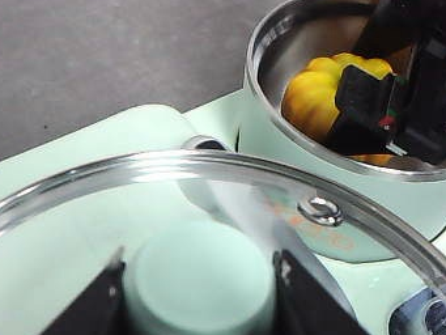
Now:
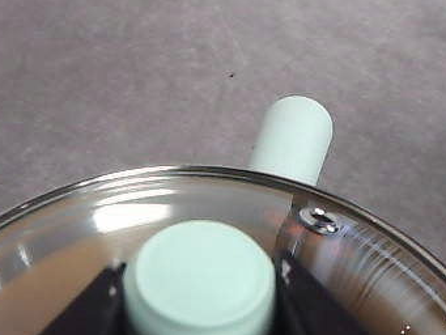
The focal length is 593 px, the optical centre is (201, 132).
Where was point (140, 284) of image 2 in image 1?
moved
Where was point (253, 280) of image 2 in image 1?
moved
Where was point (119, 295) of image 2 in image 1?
on the gripper
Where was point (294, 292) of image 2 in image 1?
on the gripper
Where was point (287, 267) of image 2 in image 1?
on the gripper
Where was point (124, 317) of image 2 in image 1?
on the gripper
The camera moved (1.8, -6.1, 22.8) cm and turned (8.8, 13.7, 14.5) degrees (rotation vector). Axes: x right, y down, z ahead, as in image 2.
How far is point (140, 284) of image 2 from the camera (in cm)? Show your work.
Match in image 1: it moved, so can't triangulate
Depth ≈ 10.3 cm
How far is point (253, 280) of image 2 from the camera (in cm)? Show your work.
Match in image 1: it moved, so can't triangulate
Depth ≈ 10.5 cm
